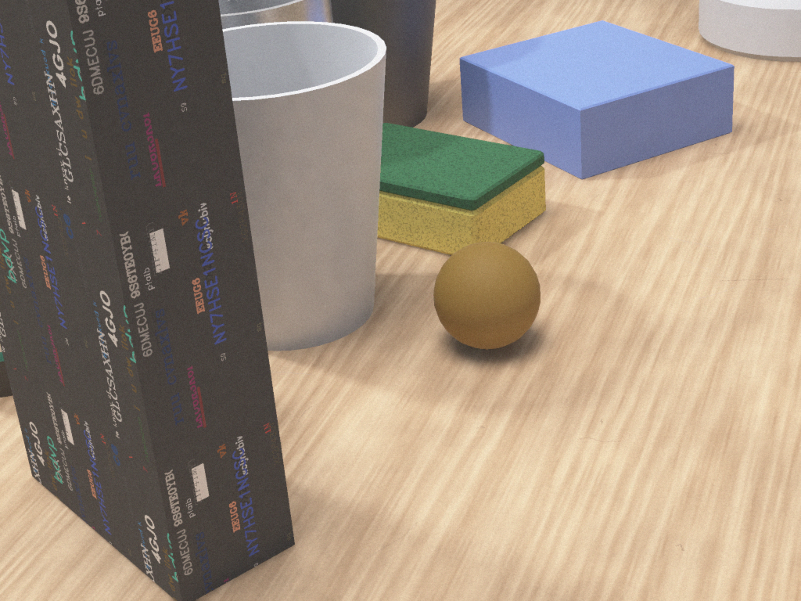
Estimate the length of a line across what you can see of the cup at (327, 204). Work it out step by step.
Physical size ~ 12.5 cm
Opposite edges: (301, 21), (346, 335)
Size in the image = sqrt((346 - 301)**2 + (335 - 21)**2) = 317 px
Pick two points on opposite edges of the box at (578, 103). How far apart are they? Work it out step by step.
Physical size ~ 12.9 cm
Opposite edges: (480, 129), (730, 64)
Size in the image = sqrt((730 - 480)**2 + (129 - 64)**2) = 258 px
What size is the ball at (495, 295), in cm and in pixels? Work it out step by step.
Physical size ~ 3.9 cm
Opposite edges: (433, 295), (540, 295)
Size in the image = 540 - 433 = 107 px
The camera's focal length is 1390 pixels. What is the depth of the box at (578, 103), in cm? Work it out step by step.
Distance from the camera = focal length * physical size / size in the image = 1390 * 12.9 / 258 = 69.5 cm
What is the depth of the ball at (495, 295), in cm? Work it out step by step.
Distance from the camera = focal length * physical size / size in the image = 1390 * 3.9 / 107 = 50.7 cm
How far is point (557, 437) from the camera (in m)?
0.47
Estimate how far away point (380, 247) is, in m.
0.61
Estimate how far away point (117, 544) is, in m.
0.43
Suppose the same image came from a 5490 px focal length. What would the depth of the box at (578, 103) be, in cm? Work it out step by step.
Distance from the camera = focal length * physical size / size in the image = 5490 * 12.9 / 258 = 274.5 cm
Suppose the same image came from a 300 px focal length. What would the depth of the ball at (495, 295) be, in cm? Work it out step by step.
Distance from the camera = focal length * physical size / size in the image = 300 * 3.9 / 107 = 10.9 cm
